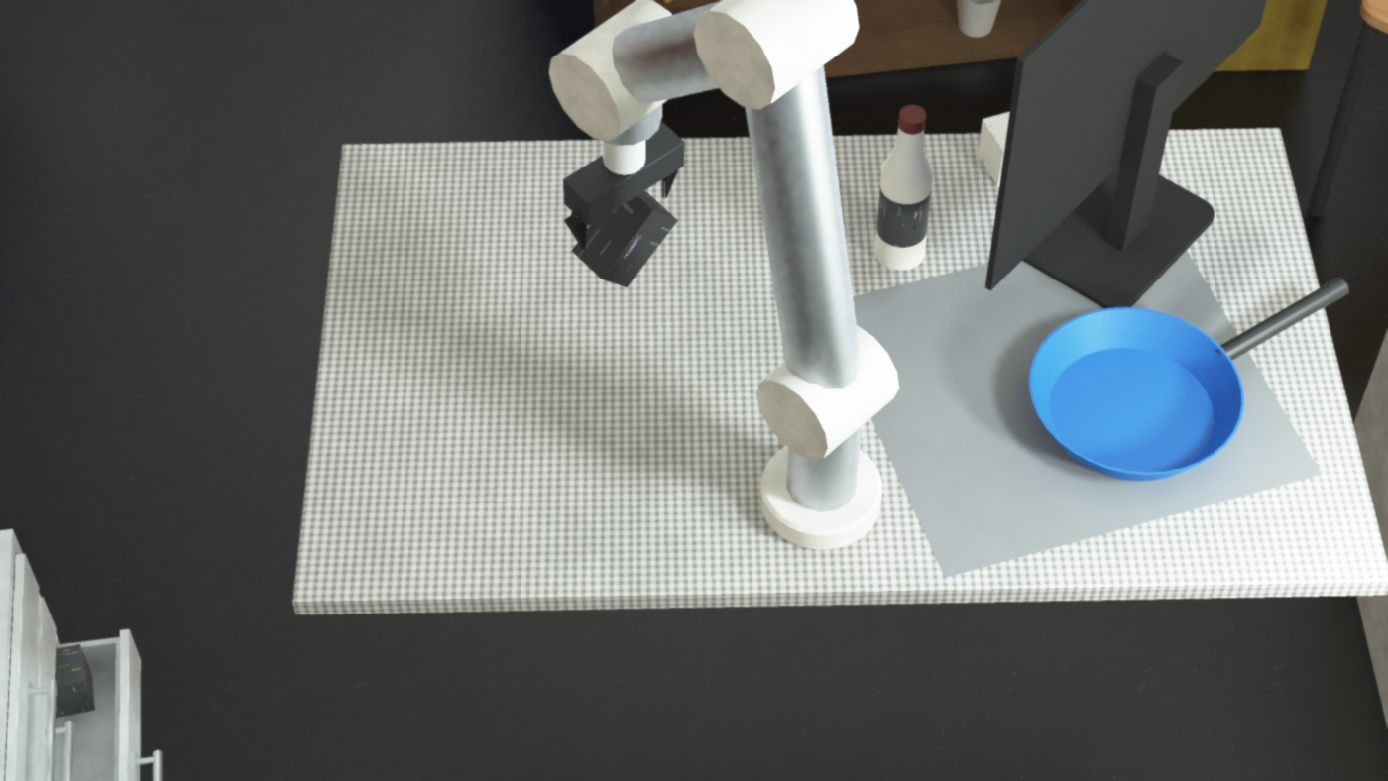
Measured from the camera, the pan at (1149, 387) is 2.63 m away.
The vector from the monitor at (1098, 124) to the box at (626, 239) has a length of 0.54 m.
As the crow flies, the bottle at (904, 195) to the pan at (1149, 387) is 0.36 m.
Out of point (862, 11) and the box at (626, 239), the one further from the camera is point (862, 11).
The distance between the camera and the bottle at (904, 195) comes out to 2.65 m.
From the viewpoint of this photo, the monitor at (1098, 124) is 2.54 m away.
The vector from point (789, 56) to point (1088, 239) has a length of 0.85 m.
